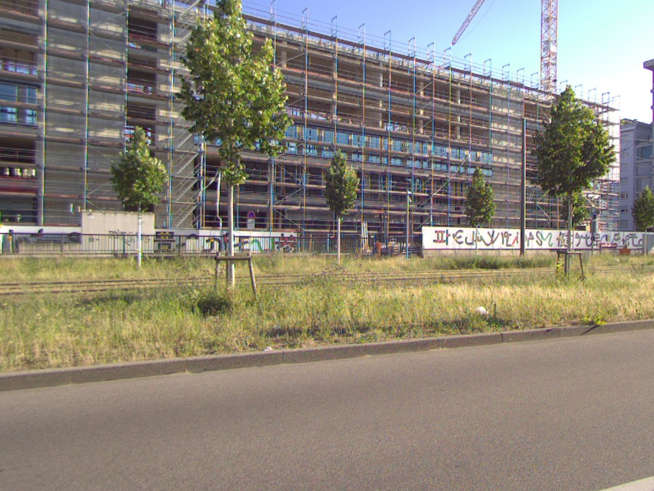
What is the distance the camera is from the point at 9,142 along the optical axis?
42.9 m

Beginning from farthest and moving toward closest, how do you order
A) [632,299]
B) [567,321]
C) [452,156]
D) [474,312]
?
1. [452,156]
2. [632,299]
3. [474,312]
4. [567,321]

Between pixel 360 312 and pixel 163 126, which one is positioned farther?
pixel 163 126

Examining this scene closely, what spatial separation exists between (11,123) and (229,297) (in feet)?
123

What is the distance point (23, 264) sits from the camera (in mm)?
20068

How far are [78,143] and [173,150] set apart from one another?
6742 millimetres

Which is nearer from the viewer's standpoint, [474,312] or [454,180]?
[474,312]

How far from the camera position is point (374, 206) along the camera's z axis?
50435mm

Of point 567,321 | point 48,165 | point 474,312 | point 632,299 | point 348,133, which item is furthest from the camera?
point 348,133

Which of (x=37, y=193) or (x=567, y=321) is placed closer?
(x=567, y=321)

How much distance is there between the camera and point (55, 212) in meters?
40.3

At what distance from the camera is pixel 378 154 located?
52.6 meters

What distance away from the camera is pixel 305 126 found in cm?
4676

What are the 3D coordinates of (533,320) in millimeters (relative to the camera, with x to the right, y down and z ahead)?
(3106, 1091, 7254)

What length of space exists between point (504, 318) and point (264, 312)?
3.78m

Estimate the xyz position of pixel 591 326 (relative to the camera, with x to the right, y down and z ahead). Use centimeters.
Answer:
(395, 117, 715)

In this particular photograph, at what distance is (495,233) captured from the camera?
5104cm

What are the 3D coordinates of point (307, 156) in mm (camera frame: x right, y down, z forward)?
(-1751, -8256, 49082)

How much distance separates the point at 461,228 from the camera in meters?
48.9

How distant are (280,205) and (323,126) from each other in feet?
30.8

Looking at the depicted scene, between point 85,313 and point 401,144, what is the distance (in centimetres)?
4816

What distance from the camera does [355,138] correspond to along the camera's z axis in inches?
1973

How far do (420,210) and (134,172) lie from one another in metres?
35.3
